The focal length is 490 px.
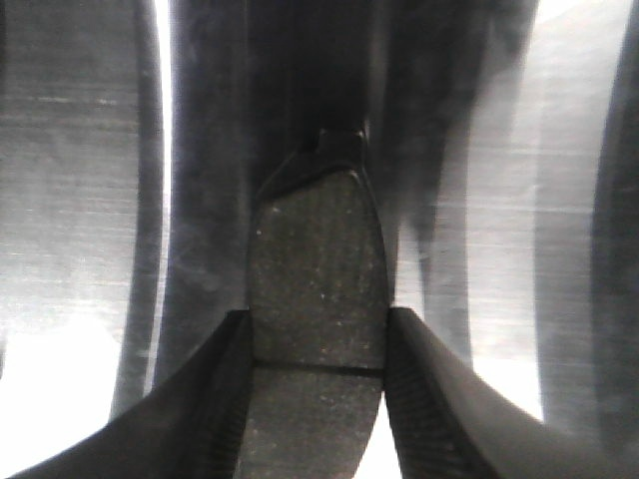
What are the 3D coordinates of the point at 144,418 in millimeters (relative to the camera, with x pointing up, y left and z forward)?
(-30, 26, 76)

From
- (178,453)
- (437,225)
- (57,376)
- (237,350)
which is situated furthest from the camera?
(57,376)

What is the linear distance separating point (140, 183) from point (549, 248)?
0.368 feet

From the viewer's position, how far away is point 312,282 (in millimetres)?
109

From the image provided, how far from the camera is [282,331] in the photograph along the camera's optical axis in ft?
0.368

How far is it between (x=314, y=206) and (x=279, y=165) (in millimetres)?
31

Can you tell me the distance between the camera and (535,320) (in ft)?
0.460

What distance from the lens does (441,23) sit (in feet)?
0.392

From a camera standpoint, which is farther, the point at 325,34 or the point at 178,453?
the point at 325,34

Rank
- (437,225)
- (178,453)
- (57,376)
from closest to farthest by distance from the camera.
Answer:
(178,453) < (437,225) < (57,376)

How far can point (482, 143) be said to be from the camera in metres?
0.127

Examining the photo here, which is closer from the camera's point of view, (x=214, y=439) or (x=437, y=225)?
(x=214, y=439)

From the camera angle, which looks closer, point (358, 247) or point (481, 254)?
point (358, 247)

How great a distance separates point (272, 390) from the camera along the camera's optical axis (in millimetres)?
115

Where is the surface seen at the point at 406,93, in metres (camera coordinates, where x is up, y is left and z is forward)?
(0.033, -0.022, 0.124)

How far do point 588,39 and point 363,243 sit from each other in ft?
0.243

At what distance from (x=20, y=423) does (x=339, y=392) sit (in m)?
0.113

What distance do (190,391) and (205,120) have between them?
7.2 centimetres

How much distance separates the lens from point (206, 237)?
138mm

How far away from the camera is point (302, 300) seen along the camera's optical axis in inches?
4.34

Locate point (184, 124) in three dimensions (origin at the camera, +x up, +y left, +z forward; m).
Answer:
(0.026, 0.035, 0.129)

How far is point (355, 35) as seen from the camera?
12.1cm
